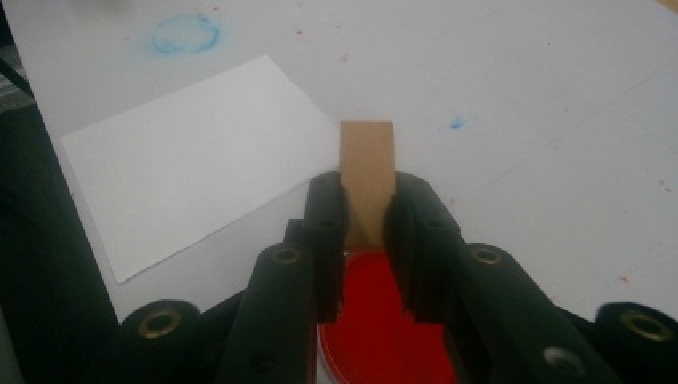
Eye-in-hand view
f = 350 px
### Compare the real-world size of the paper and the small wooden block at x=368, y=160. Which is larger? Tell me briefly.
Larger one: the paper.

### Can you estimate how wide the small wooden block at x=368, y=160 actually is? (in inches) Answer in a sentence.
I'd say 0.6 inches.

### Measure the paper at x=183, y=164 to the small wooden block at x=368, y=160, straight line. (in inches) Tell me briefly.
5.8 inches

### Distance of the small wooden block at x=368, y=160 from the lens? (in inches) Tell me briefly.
Maybe 3.8 inches.

